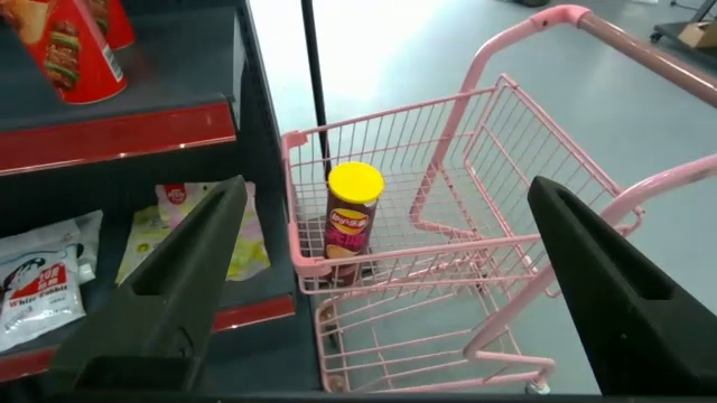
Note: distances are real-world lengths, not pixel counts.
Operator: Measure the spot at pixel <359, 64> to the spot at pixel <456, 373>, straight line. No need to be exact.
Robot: ~6 feet.
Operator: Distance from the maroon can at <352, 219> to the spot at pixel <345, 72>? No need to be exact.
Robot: ~7 feet.
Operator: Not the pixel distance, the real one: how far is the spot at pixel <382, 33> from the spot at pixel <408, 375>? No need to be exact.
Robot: ~8 feet.
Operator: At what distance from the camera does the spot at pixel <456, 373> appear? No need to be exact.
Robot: ~3 feet.
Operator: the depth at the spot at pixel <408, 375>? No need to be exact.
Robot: ~3 feet.
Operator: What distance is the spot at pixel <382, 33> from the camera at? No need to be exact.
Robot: ~8 feet.
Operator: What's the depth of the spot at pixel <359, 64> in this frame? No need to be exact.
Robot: ~8 feet.
